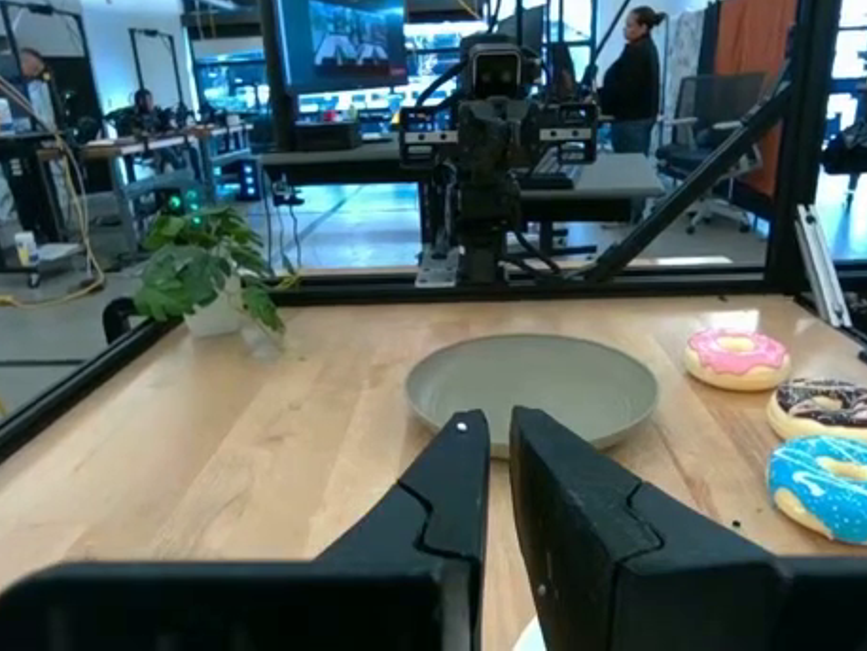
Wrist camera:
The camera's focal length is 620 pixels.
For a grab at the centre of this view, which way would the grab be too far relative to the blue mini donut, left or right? left
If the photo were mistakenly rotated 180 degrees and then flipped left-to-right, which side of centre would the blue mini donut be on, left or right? right
